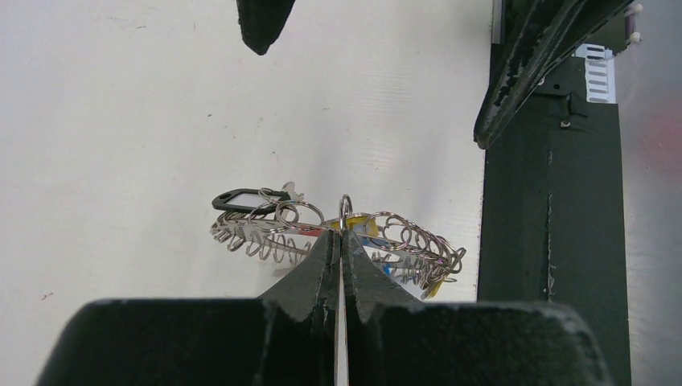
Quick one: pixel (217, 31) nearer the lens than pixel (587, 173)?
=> No
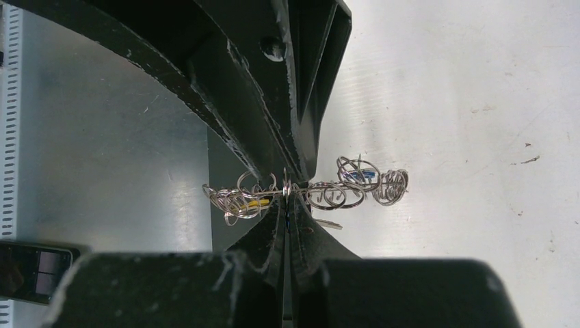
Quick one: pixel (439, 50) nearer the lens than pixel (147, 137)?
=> Yes
